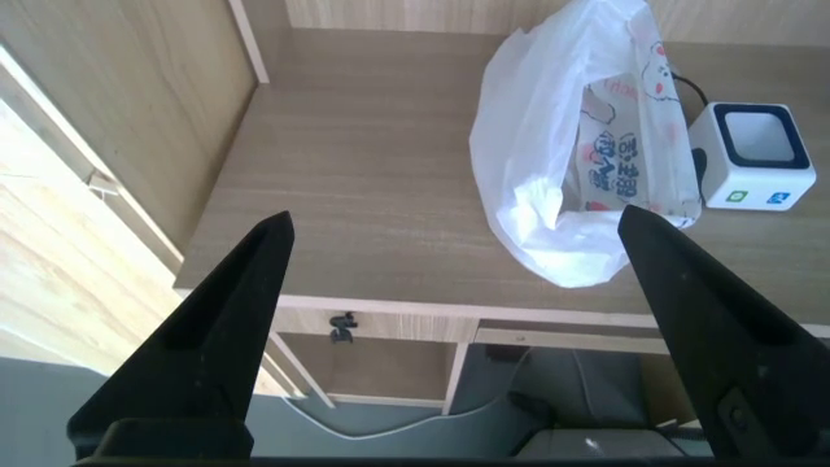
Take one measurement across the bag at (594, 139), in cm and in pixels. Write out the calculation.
Physical size ≈ 23.4 cm
Edge pixels: (474, 173), (681, 115)
Size in the image = √((681 - 474)² + (173 - 115)²) = 215 px
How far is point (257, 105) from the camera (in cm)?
58.3
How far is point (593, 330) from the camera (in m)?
0.51
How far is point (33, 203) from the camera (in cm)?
39.7
